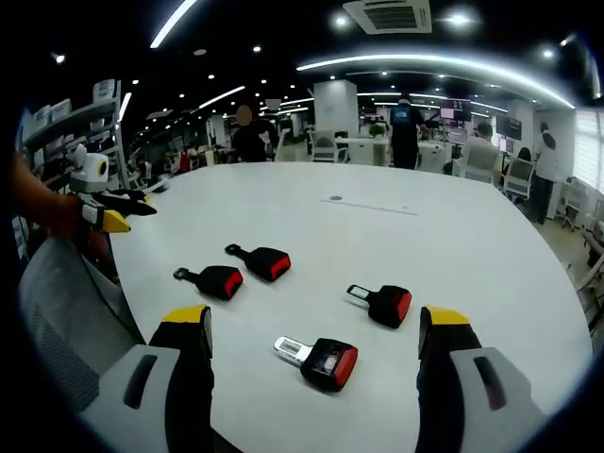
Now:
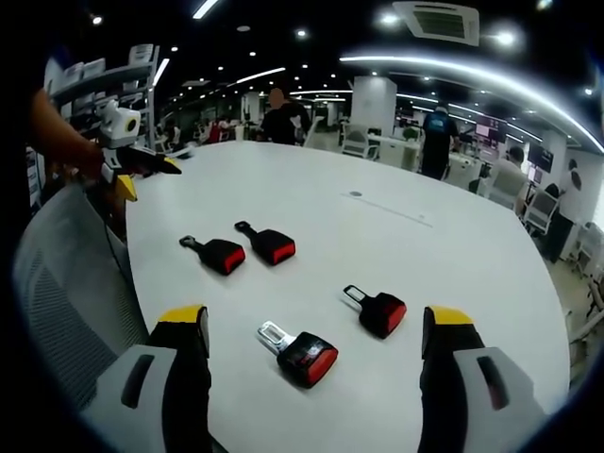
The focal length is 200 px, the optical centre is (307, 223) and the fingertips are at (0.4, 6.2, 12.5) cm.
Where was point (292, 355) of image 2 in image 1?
[316, 363]
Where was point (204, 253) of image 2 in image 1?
[201, 282]
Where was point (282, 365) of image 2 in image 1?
[307, 375]
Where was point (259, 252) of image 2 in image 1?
[255, 271]
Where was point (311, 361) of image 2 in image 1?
[335, 365]
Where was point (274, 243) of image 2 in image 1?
[268, 260]
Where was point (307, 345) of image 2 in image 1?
[327, 350]
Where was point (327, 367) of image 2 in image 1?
[351, 366]
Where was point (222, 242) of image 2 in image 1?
[217, 267]
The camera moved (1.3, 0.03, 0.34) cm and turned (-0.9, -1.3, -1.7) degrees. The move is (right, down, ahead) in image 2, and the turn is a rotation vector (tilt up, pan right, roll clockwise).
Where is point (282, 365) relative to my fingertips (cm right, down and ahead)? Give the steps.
In image 1: (307, 375)
Lens distortion: too large to triangulate
Depth by eye ≈ 16.2 cm
Right of the camera ≈ -2.5 cm
Down from the camera ≈ 14.2 cm
From the fingertips = (right, down, depth) − fingertips = (-2.5, 14.2, 16.2) − (0.4, 6.2, 12.5) = (-2.9, 8.0, 3.7) cm
If I closed now, would that point be between the fingertips? no
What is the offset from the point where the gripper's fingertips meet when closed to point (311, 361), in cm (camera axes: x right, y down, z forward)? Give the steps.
In image 1: (335, 365)
Lens distortion: too large to triangulate
Depth by eye ≈ 15.6 cm
Right of the camera ≈ 0.4 cm
Down from the camera ≈ 13.1 cm
From the fingertips = (right, down, depth) − fingertips = (0.4, 13.1, 15.6) − (0.4, 6.2, 12.5) = (0.0, 6.9, 3.1) cm
If I closed now, would that point be between the fingertips? no
